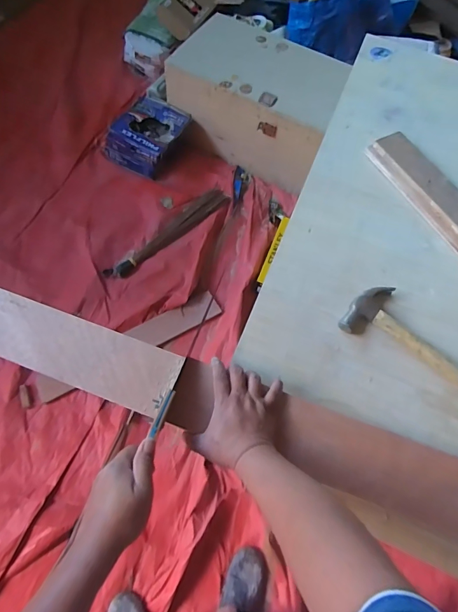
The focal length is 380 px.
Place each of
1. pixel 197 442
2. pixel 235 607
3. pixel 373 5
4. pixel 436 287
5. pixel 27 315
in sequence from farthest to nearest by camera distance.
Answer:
1. pixel 373 5
2. pixel 235 607
3. pixel 436 287
4. pixel 27 315
5. pixel 197 442

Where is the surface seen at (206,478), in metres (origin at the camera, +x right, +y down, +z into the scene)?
(-0.075, 0.539, 1.317)

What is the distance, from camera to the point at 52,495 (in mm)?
1261

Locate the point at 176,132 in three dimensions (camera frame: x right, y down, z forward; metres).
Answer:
(-0.237, -0.784, 1.605)

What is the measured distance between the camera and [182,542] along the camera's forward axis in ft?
4.026

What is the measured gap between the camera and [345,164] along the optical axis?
84.2 cm

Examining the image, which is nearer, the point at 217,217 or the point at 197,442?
the point at 197,442

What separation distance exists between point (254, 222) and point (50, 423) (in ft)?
3.564

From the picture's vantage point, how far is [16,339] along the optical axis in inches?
25.17

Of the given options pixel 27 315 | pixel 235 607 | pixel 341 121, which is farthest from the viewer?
pixel 235 607

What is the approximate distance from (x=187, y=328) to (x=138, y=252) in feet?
1.274

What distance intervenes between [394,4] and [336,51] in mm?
423

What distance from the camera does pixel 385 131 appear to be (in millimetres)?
894

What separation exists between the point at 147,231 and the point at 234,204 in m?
0.406

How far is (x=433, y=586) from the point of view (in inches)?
48.39

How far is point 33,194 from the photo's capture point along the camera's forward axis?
1639 millimetres

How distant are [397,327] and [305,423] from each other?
0.238 metres

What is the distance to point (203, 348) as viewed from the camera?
1466 millimetres

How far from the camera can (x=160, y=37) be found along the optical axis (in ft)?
5.673

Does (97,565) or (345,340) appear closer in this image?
(97,565)

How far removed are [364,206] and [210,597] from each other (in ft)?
3.835

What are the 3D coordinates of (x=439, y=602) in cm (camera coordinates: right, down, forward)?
(59.8, 82.4, 123.2)

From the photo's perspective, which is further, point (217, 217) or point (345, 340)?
point (217, 217)
